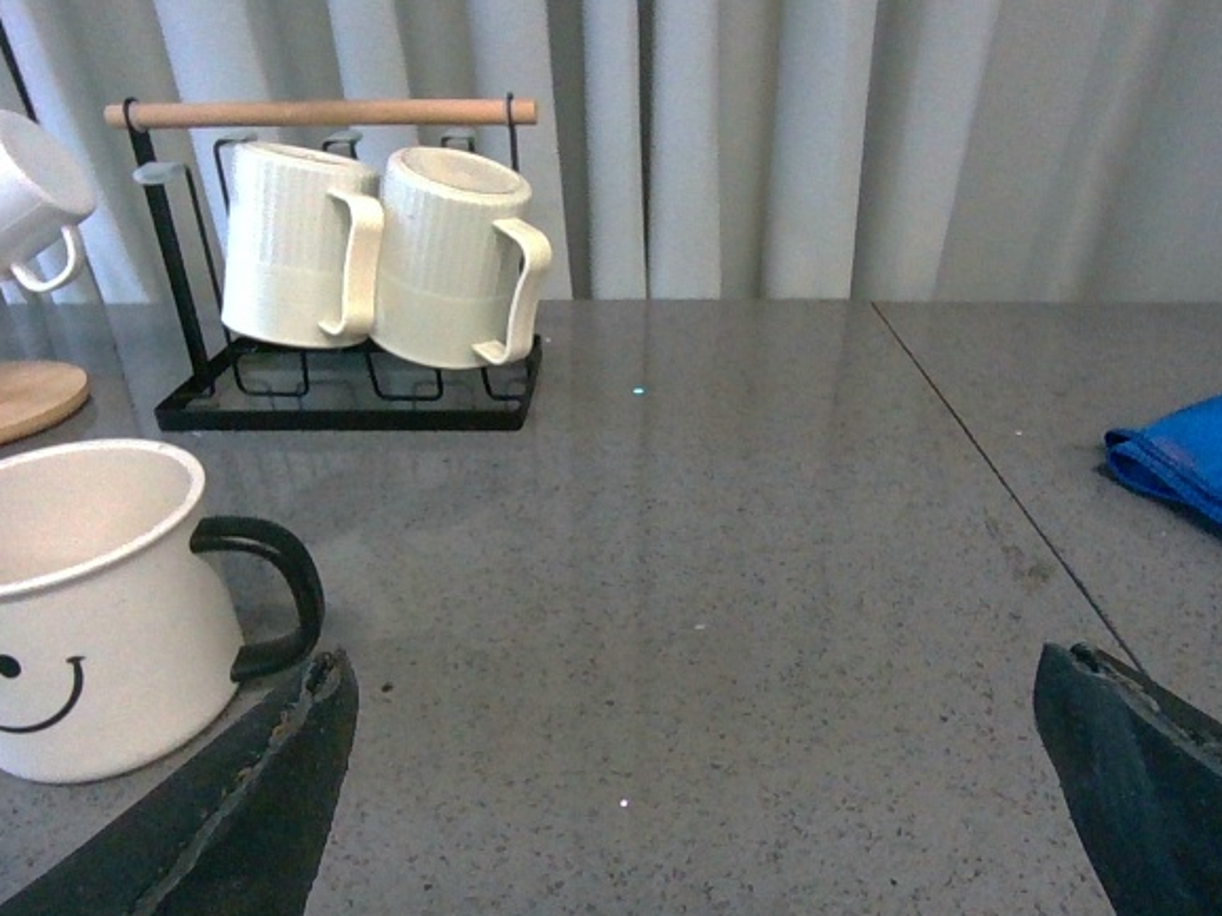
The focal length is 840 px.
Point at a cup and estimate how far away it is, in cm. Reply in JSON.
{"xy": [72, 596], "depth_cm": 23.8}
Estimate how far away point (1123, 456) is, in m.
0.439
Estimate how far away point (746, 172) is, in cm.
68.4
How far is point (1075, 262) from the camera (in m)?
0.715
